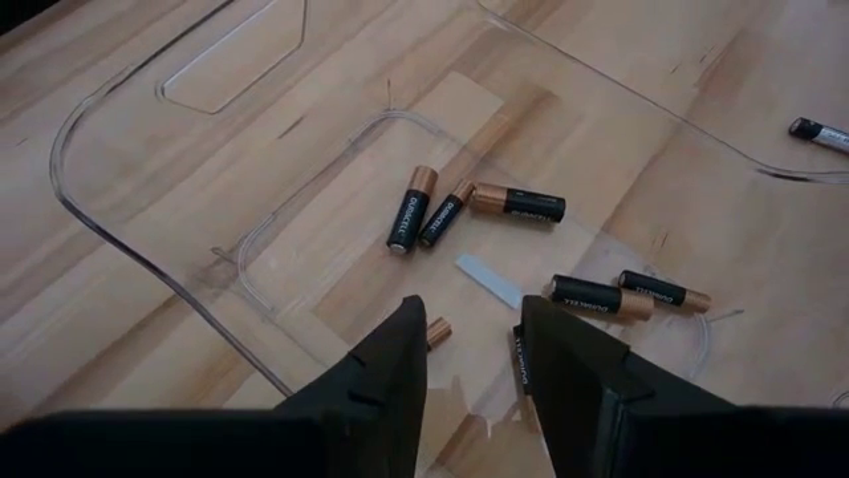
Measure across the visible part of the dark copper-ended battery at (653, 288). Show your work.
Physical span ≈ 4.6 cm
Endpoints: (618, 277), (710, 306)
Span in pixels = √((710 − 618)² + (306 − 277)²) = 96 px
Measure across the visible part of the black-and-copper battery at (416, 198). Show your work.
Physical span ≈ 5.0 cm
Endpoints: (396, 252), (428, 168)
Span in pixels = √((428 − 396)² + (252 − 168)²) = 90 px
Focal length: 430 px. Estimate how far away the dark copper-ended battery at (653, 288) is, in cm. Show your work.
Distance from the camera = focal length × physical span ÷ span in pixels = 430 × 4.6 ÷ 96 = 20.6 cm
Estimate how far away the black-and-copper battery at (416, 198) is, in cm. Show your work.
Distance from the camera = focal length × physical span ÷ span in pixels = 430 × 5.0 ÷ 90 = 23.9 cm
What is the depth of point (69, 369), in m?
0.208
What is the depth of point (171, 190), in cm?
24.6
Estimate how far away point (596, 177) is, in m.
0.255
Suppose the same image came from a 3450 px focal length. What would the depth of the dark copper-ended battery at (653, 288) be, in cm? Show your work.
Distance from the camera = focal length × physical span ÷ span in pixels = 3450 × 4.6 ÷ 96 = 165.3 cm
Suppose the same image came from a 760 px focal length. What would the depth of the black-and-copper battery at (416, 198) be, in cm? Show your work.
Distance from the camera = focal length × physical span ÷ span in pixels = 760 × 5.0 ÷ 90 = 42.2 cm
